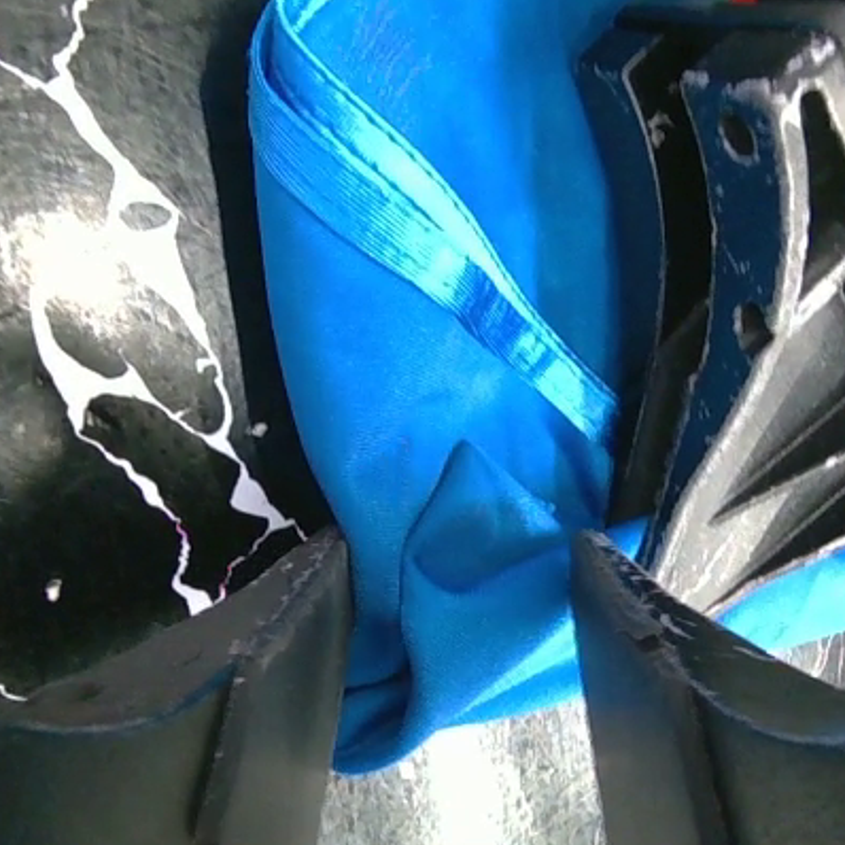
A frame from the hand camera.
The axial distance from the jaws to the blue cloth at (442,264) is 0.030 m.
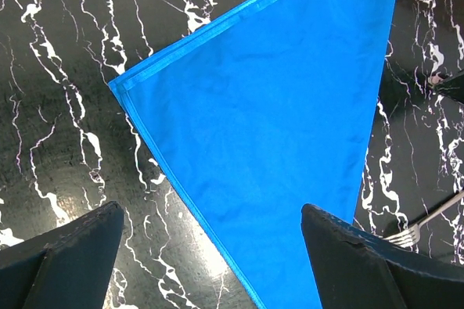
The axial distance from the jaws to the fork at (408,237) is 0.136 m.
